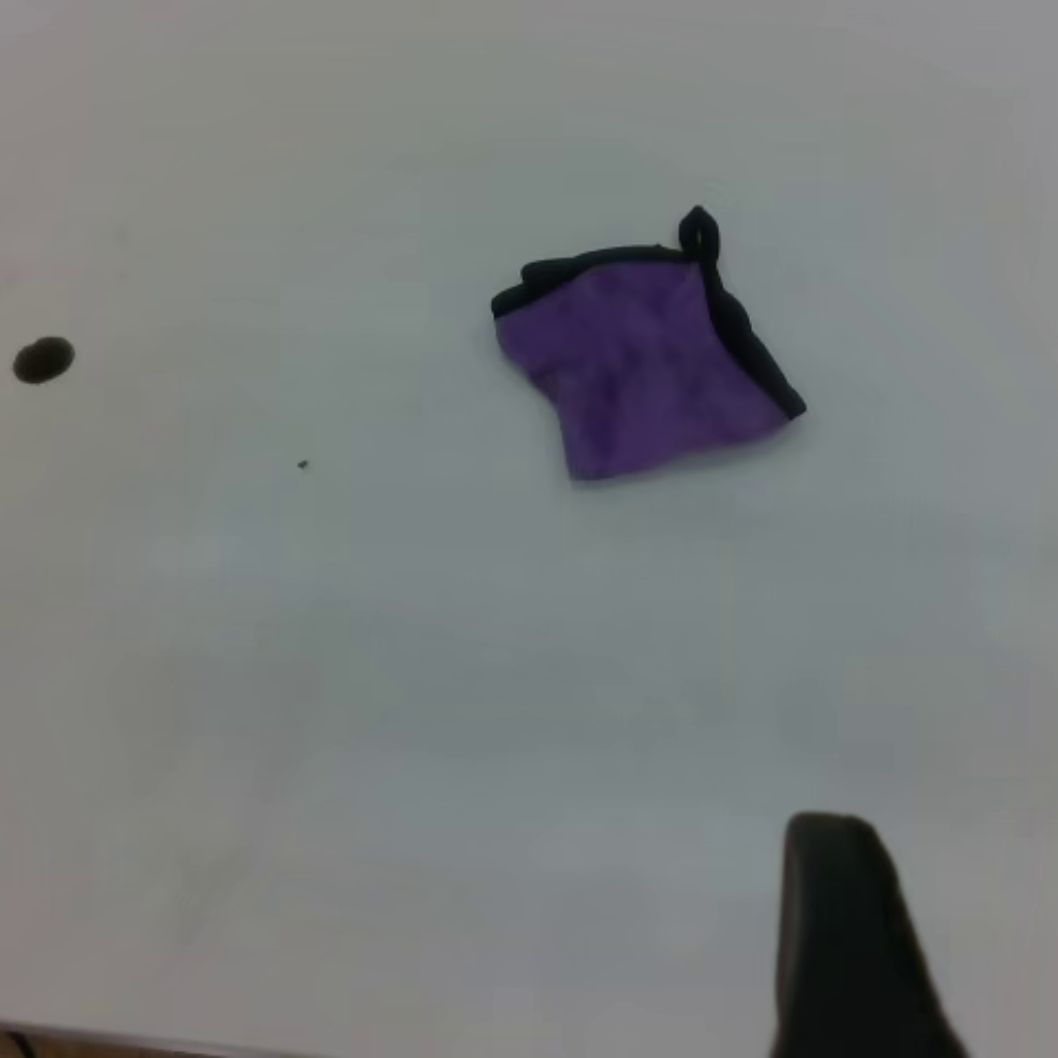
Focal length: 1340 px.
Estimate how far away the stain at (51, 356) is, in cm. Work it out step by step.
Physical size ~ 2.8 cm
Opposite edges: (17, 374), (72, 346)
Apparent size = sqrt((72 - 17)**2 + (374 - 346)**2) = 62 px
Distance = focal length * physical size / apparent size = 1340 * 2.8 / 62 = 60.5 cm
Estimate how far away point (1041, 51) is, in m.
0.695
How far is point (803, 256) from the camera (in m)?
0.632
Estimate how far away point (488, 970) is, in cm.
46.6
